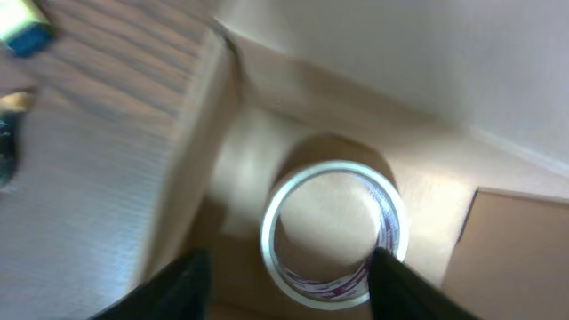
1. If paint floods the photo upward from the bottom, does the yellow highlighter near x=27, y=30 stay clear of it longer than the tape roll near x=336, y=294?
yes
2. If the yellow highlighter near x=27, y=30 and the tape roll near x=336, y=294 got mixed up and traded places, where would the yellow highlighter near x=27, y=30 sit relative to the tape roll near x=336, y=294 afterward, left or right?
right
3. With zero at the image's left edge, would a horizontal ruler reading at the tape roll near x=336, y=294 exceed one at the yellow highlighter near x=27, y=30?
yes
